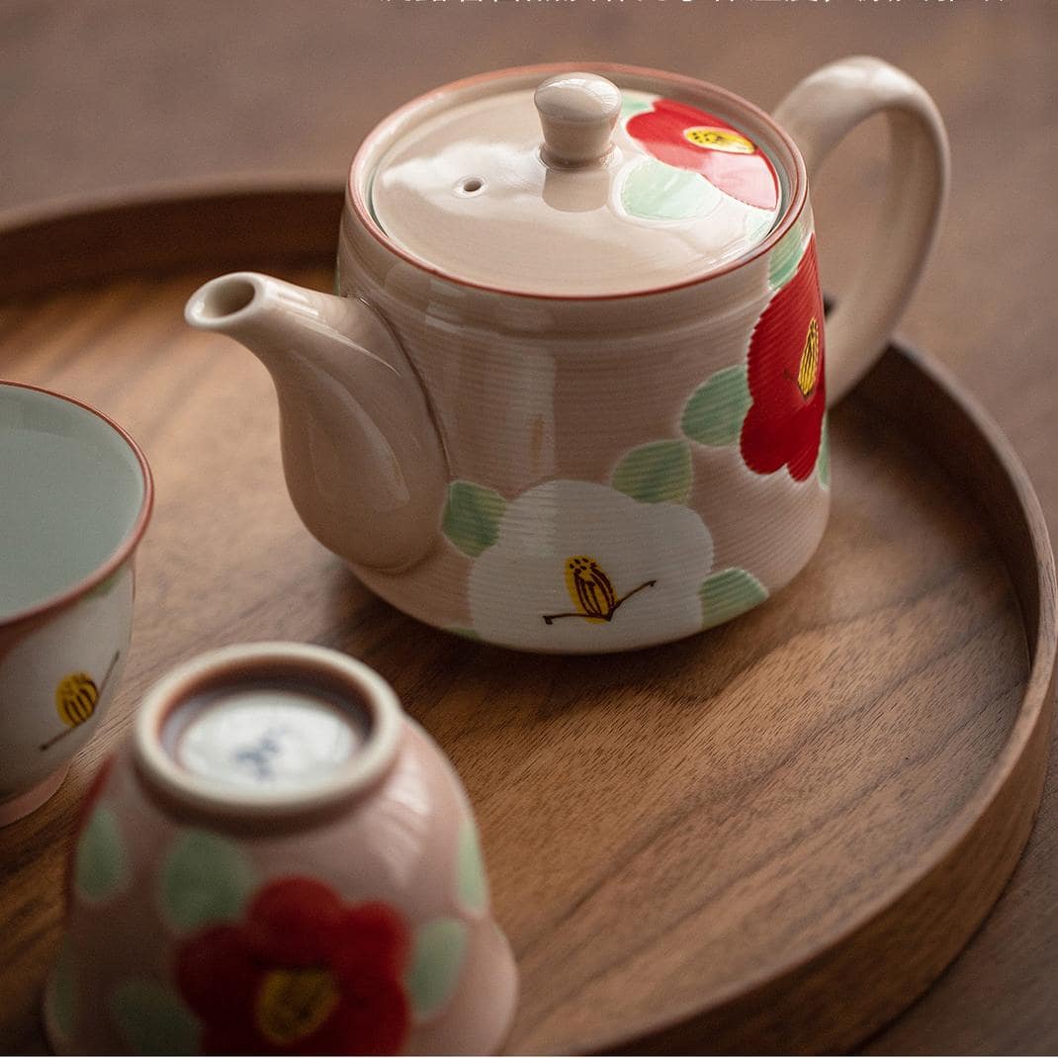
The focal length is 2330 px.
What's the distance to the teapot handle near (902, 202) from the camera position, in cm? 54.6 centimetres
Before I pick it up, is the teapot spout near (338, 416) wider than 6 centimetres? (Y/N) N
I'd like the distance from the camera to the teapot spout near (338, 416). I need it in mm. 482 millimetres
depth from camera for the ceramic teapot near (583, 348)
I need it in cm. 46.4 centimetres
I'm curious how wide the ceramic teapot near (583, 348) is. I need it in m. 0.155 metres
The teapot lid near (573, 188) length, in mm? 86 millimetres
